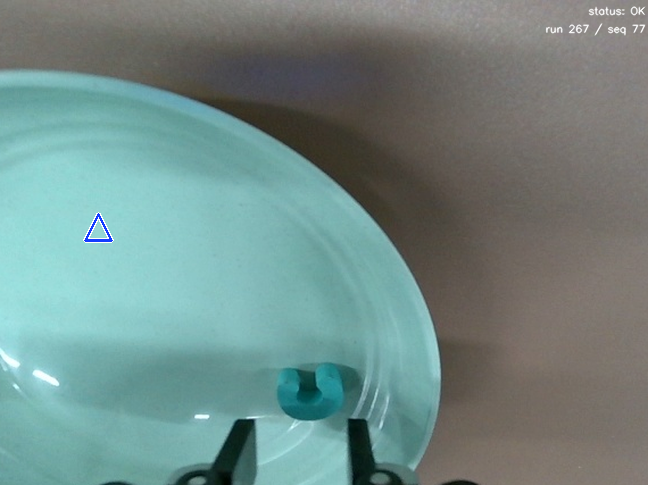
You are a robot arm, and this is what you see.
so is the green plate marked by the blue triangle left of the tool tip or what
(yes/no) yes
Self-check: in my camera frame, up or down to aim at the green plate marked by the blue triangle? up
